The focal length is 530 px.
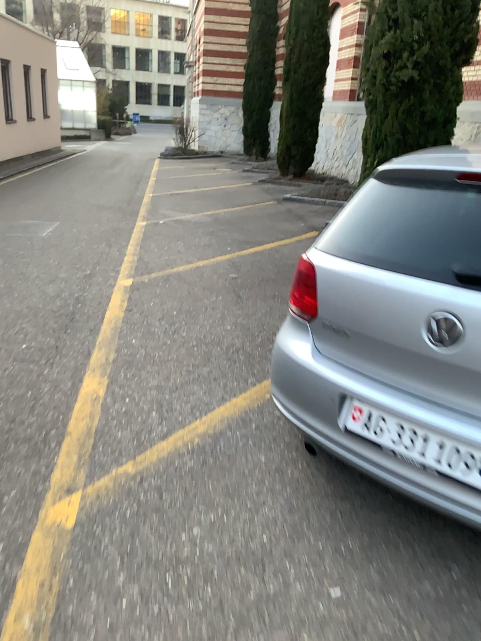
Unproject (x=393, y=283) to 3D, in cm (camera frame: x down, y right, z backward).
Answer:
(-10, 52, -179)

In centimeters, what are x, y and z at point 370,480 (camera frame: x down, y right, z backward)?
(75, 59, -238)

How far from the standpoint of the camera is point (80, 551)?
1930 millimetres

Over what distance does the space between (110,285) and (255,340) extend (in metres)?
1.70

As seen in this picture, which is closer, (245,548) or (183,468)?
(245,548)

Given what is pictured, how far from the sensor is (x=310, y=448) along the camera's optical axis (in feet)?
8.46

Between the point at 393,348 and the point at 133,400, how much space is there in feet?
5.24

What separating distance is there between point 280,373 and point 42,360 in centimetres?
186

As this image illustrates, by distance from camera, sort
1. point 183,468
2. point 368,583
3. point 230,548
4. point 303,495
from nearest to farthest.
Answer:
point 368,583 < point 230,548 < point 303,495 < point 183,468

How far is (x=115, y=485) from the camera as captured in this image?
2270 millimetres

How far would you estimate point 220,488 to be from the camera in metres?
2.30

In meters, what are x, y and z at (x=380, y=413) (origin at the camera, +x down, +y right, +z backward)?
(0.34, 0.48, -1.81)

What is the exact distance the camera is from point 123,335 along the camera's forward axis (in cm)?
381

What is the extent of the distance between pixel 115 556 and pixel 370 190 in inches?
66.0

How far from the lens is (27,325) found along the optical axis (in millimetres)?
3891

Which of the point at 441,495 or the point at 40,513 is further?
the point at 40,513

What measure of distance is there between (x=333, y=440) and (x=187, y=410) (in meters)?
0.99

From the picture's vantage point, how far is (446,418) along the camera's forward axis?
5.30 feet

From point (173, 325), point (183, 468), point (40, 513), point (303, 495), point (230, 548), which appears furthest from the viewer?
point (173, 325)

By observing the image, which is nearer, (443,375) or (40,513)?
(443,375)

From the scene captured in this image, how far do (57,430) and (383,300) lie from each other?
1743 millimetres

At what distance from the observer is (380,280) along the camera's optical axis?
1.82 m

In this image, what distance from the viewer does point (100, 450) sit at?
2.51m
